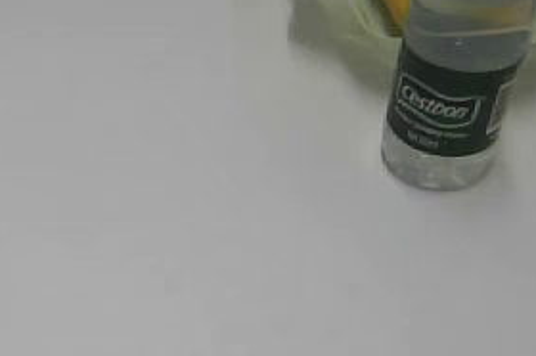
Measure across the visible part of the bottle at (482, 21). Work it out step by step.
Real size: about 5.4 cm
Endpoints: (410, 6), (528, 31)
Size in pixels = sqrt((528 - 410)^2 + (31 - 6)^2) = 121 px
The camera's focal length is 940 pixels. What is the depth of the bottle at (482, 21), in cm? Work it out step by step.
Distance from the camera = focal length * real size / size in pixels = 940 * 5.4 / 121 = 42.0 cm
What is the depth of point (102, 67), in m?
0.57
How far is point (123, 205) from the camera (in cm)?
49.1
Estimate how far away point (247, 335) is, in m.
0.43
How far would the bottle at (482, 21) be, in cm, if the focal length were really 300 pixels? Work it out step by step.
Distance from the camera = focal length * real size / size in pixels = 300 * 5.4 / 121 = 13.4 cm
